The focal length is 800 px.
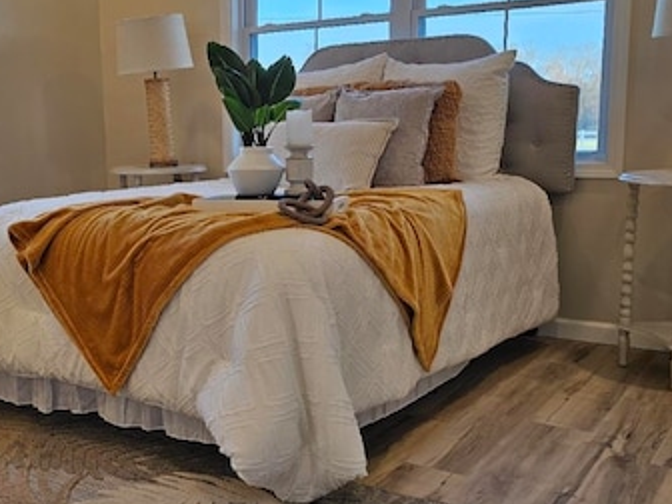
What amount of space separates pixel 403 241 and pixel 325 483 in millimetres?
735

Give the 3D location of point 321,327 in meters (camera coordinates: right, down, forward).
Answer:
(-0.04, 0.18, 1.94)

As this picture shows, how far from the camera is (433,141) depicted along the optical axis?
3.30 m

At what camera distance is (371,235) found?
7.27 feet

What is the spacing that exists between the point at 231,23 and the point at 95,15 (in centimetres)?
99

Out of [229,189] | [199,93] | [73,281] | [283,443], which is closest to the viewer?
[283,443]

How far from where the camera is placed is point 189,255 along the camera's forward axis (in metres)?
2.05

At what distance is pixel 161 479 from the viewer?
210 centimetres

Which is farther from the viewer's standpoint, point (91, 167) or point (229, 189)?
point (91, 167)

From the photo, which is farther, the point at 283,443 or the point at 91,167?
the point at 91,167

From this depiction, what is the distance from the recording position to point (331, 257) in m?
2.03

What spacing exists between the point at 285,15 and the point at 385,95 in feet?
4.21

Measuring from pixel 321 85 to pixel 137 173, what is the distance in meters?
1.14

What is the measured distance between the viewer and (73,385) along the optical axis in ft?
7.73

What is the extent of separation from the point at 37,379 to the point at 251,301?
0.93 metres

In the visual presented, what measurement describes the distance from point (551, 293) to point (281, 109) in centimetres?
157

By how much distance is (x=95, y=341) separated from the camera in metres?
2.21

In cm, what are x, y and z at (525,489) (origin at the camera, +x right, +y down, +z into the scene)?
(48, 61, 215)

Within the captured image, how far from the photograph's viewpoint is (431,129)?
10.8 ft

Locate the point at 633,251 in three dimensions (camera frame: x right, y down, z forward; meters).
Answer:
(1.11, 0.00, 3.23)

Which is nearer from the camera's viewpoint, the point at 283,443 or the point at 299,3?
the point at 283,443

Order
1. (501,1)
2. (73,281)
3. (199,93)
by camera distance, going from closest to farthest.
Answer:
(73,281)
(501,1)
(199,93)

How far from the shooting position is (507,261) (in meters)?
3.05
